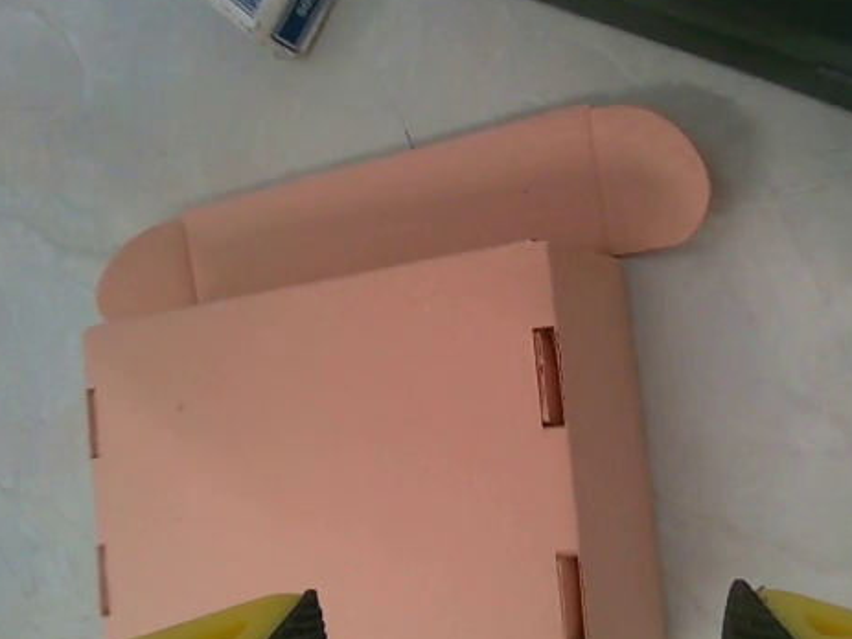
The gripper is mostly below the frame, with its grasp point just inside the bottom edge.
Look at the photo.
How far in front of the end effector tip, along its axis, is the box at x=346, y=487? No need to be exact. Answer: Still 3 in.
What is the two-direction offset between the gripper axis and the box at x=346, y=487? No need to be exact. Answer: Move the gripper 2 in to the left and 1 in down.
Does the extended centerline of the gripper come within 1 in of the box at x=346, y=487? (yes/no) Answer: No
